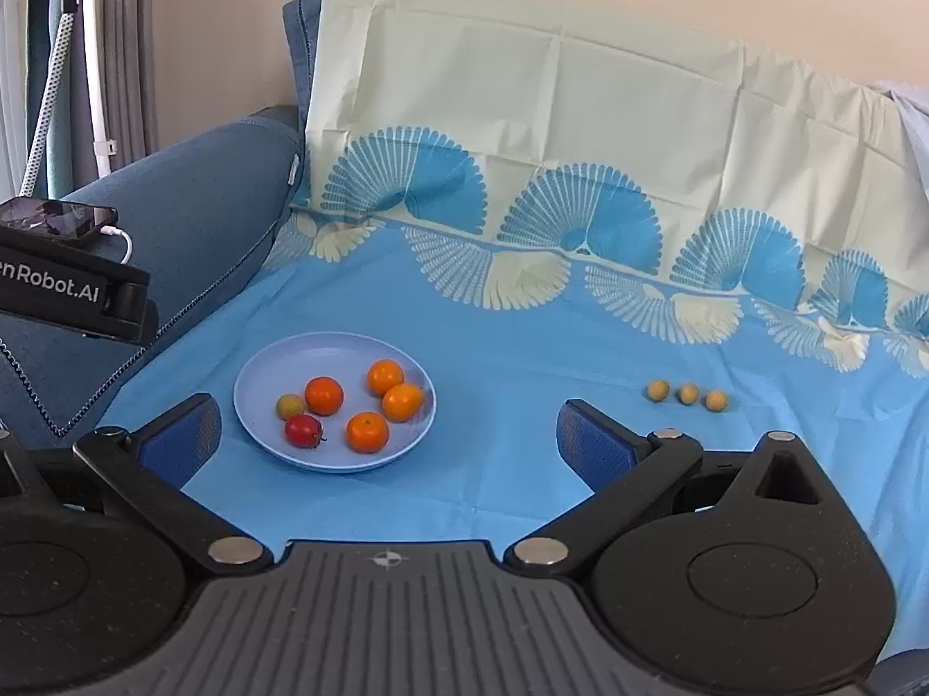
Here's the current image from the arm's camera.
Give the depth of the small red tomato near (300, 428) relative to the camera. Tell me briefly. I'd estimate 438mm.
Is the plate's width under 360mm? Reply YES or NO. YES
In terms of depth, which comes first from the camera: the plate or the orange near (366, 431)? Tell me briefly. Going with the orange.
